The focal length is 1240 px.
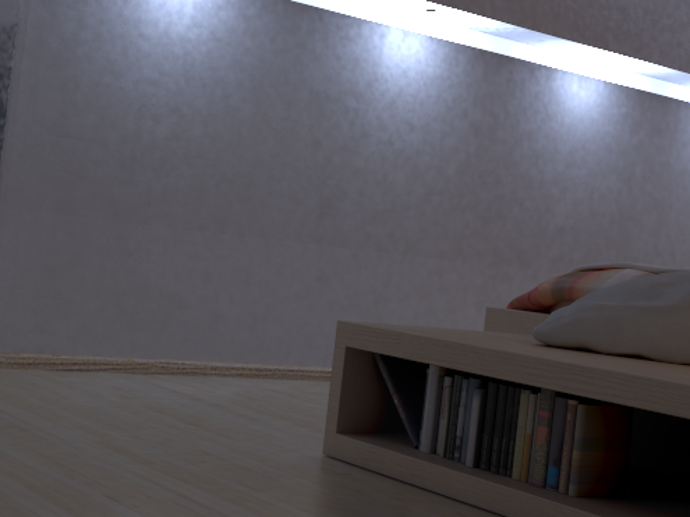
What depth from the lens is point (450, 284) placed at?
4759 millimetres

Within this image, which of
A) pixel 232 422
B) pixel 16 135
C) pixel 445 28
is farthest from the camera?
pixel 445 28

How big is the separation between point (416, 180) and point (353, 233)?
346 mm

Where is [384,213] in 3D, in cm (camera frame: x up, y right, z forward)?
(16, 14, 455)

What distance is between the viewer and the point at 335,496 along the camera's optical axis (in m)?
2.33

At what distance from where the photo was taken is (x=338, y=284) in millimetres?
4448

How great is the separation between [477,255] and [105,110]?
1.65 m

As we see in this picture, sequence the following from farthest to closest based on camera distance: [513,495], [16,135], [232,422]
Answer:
1. [16,135]
2. [232,422]
3. [513,495]

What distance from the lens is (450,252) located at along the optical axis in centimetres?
475

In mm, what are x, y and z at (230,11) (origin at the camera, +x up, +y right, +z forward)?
(825, -382, 4116)

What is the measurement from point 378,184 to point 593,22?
1.10 metres

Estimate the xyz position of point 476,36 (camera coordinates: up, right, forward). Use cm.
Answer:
(86, 51, 475)

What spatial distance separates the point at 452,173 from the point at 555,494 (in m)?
2.55

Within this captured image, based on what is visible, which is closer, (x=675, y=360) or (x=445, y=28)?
(x=675, y=360)

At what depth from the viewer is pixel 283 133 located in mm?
4270

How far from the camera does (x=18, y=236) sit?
147 inches

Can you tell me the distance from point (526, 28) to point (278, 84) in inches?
39.8

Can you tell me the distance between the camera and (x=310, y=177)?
435 cm

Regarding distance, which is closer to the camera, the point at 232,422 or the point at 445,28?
the point at 232,422

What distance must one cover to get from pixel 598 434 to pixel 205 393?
1.63 m

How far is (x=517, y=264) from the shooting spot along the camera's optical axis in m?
4.96

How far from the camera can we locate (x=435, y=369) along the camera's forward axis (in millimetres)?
2617
